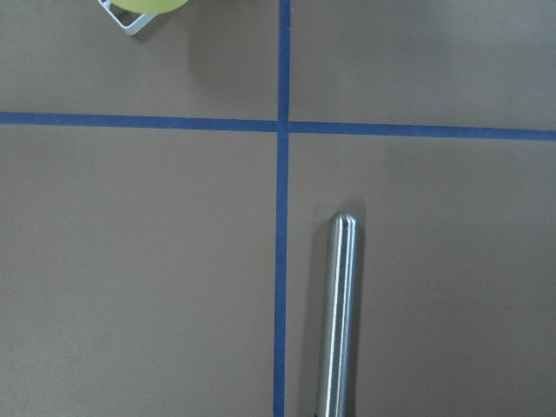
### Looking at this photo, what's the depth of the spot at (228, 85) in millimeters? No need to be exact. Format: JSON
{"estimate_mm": 342}

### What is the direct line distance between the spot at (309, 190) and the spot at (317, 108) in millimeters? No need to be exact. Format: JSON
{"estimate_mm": 71}

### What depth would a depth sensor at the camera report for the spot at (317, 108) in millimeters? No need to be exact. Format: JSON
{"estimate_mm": 348}

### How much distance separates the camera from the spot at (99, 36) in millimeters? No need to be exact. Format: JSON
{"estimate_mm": 333}

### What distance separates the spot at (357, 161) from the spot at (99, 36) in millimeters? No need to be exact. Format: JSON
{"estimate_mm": 239}

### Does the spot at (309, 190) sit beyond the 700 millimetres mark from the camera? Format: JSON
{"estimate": false}

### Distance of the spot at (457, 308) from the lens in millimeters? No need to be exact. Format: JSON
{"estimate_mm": 362}

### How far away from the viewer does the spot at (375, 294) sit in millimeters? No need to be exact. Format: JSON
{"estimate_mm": 356}

